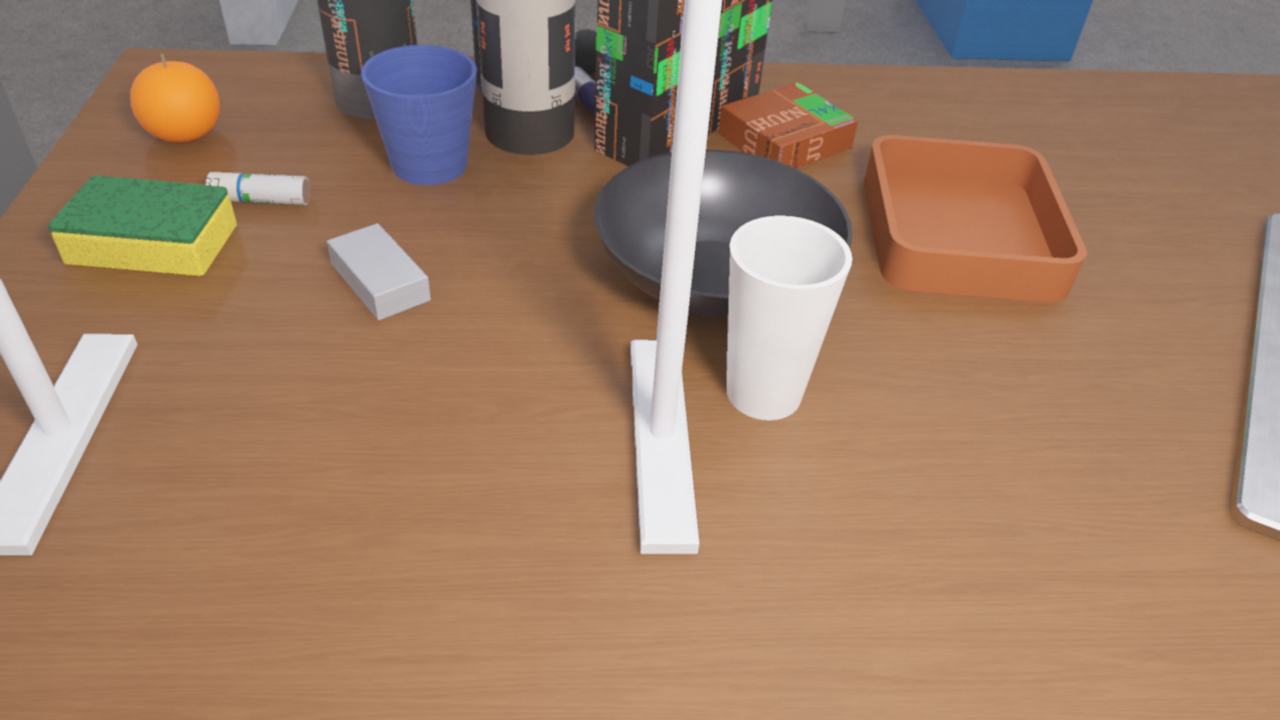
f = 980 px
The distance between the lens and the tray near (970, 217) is 76.9 centimetres.
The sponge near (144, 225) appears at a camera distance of 65.7 centimetres.
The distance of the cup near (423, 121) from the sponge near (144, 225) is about 20.3 centimetres.
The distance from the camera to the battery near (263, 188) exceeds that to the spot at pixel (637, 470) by 16.9 centimetres.
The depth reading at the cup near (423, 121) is 72.3 centimetres.
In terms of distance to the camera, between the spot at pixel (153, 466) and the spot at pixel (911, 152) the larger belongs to the spot at pixel (911, 152).
